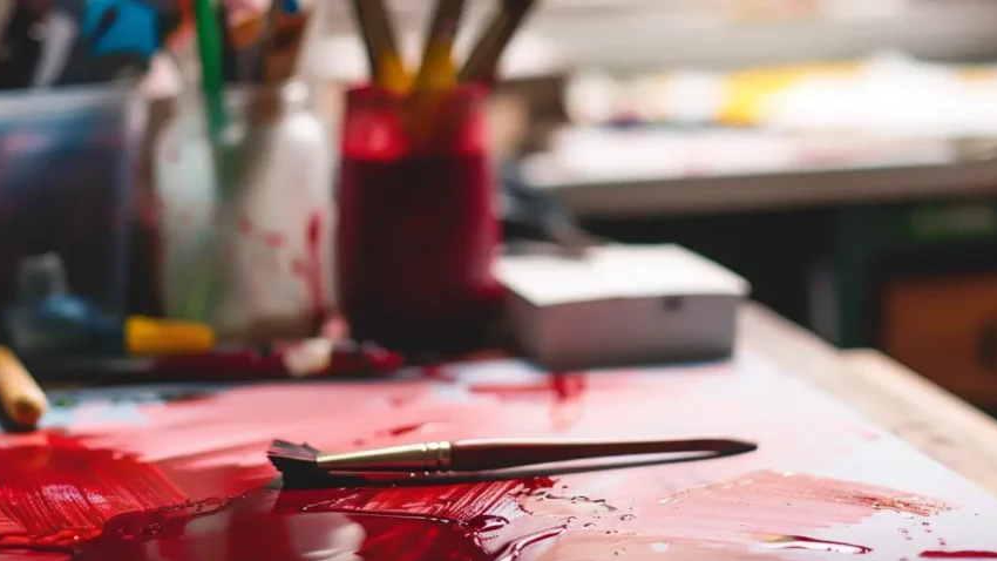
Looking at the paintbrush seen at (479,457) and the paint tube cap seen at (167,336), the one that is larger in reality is the paintbrush.
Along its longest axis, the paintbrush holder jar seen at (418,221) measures 4.7 in.
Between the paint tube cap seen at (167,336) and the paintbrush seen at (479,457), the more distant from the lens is the paint tube cap.
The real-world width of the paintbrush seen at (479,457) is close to 0.4 in.
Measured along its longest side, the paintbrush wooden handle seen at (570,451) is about 4.7 in.
